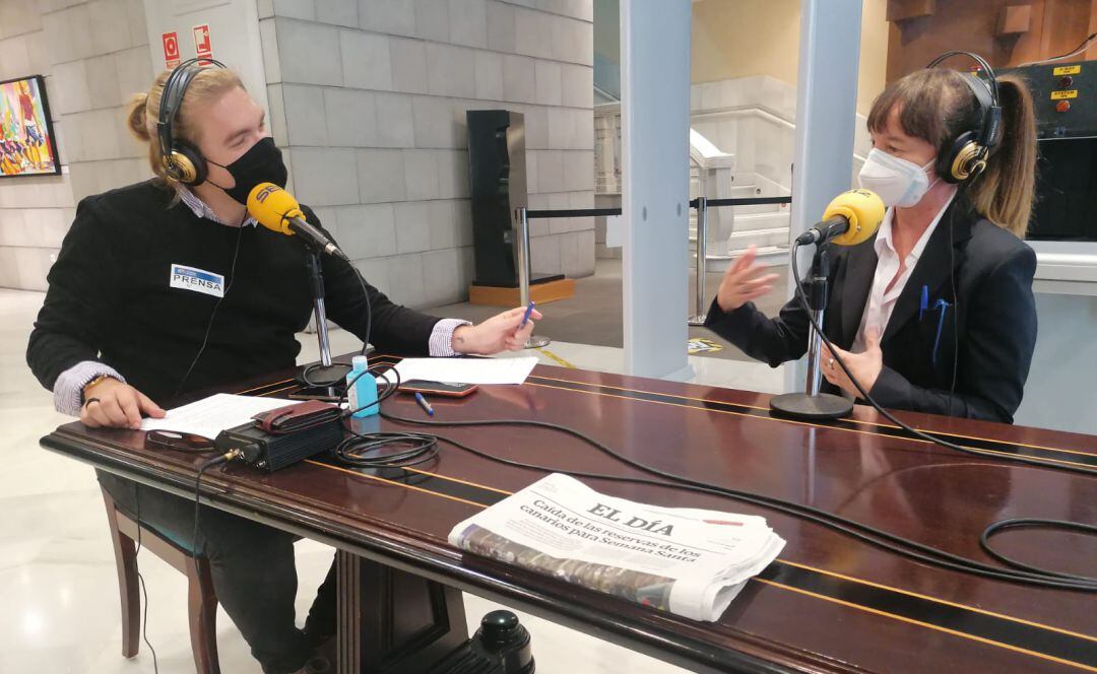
Q1. In the real world, how long is the microphone stand near (x=815, y=340) in m? Digits only.
A1. 0.24

Q2. What length does the microphone with orange windscreen near (x=287, y=217) have in m? Digits only.
A2. 0.19

Q3. Between the two, the newspaper on table near (x=625, y=546) and the black over-ear headphone near (x=978, y=136), which is the larger?
A3. newspaper on table

